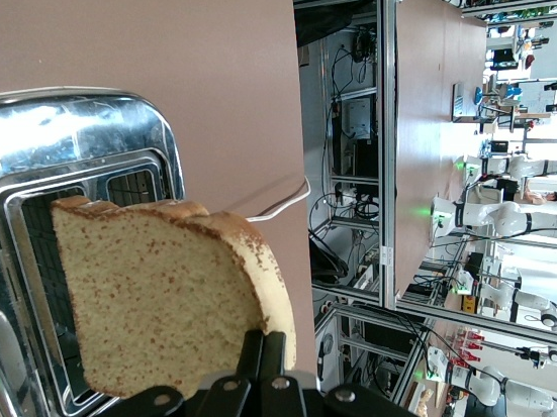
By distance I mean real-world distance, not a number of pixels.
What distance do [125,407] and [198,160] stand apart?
18.95 inches

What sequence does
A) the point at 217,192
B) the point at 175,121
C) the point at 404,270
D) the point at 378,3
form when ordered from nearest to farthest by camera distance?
the point at 175,121 < the point at 217,192 < the point at 378,3 < the point at 404,270

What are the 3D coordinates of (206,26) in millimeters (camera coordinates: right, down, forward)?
(-101, -256, 552)

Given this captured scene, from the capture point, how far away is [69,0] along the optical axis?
394mm

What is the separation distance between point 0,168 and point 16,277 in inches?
2.34

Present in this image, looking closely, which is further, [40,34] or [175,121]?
[175,121]

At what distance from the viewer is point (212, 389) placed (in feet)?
0.379

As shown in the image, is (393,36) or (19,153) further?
(393,36)

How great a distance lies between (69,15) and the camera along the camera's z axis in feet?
1.299

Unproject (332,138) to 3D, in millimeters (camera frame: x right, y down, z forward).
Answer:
(333, -431, 2416)

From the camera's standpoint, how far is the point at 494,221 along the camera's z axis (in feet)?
5.984

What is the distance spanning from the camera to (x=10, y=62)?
0.358m

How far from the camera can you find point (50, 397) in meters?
0.239

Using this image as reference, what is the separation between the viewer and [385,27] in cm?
123.3

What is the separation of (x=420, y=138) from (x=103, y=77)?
1.426 m

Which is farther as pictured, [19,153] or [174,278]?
[19,153]

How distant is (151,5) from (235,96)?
0.180m

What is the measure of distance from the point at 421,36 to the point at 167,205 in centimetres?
157.1

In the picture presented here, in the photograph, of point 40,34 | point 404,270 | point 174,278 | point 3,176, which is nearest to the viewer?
point 174,278

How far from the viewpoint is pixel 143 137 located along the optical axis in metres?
0.269

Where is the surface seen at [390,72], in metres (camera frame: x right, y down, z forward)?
(0.369, -0.448, 1.270)

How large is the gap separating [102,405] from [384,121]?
4.076 feet

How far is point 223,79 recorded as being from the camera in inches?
23.34
